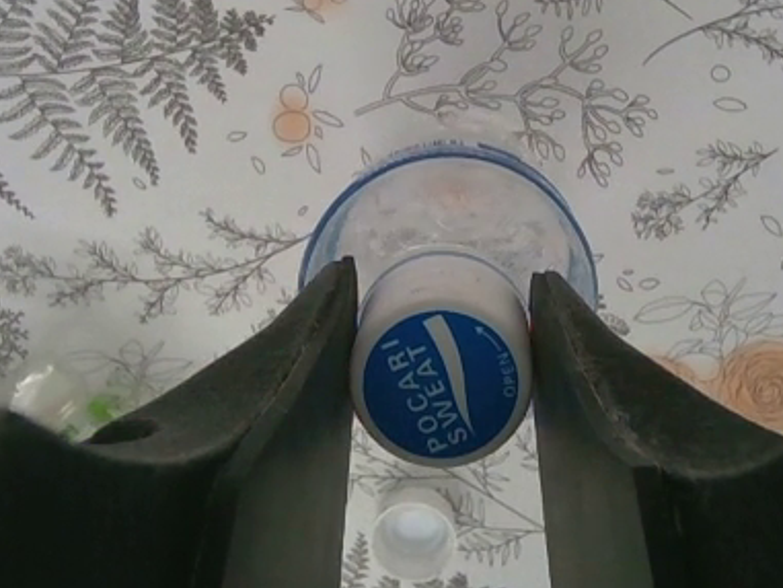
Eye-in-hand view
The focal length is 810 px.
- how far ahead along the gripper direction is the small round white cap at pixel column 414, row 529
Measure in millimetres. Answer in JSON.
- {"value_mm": 13}
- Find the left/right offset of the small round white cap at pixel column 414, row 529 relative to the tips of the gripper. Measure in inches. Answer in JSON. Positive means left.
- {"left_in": 0.6}
